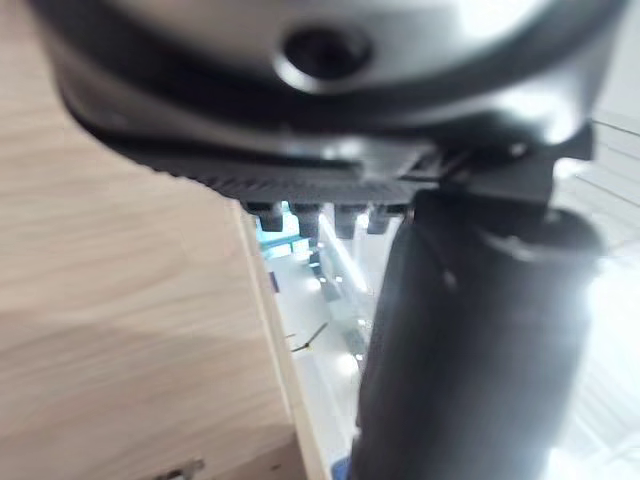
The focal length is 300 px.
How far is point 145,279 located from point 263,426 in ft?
0.604

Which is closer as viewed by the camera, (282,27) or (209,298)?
(282,27)

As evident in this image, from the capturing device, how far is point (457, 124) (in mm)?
46

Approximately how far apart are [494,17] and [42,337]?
0.793 feet

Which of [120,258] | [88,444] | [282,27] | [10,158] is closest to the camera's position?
[282,27]

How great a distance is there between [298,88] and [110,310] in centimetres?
19.1

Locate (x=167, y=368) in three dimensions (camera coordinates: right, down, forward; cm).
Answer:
(-11.6, 7.8, 21.0)

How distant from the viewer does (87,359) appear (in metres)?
0.186

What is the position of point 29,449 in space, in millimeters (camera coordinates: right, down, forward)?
(-212, 134, 202)

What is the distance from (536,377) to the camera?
0.048 m

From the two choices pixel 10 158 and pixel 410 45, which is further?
pixel 10 158

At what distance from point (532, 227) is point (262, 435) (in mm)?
310

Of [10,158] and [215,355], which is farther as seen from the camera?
[215,355]

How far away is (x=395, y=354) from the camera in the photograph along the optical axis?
0.179 feet

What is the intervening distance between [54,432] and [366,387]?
26.1cm

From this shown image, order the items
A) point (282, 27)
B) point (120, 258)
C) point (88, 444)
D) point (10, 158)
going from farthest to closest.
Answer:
point (88, 444) > point (120, 258) > point (10, 158) > point (282, 27)

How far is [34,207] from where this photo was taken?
5.50 inches

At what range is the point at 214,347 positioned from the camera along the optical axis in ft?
0.707

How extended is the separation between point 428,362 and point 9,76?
18.4cm

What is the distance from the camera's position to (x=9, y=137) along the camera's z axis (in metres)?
0.125

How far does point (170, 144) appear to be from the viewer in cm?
5.2

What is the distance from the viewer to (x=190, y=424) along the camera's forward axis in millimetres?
245

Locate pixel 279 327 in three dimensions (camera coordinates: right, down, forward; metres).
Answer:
(-0.043, 0.057, 0.240)
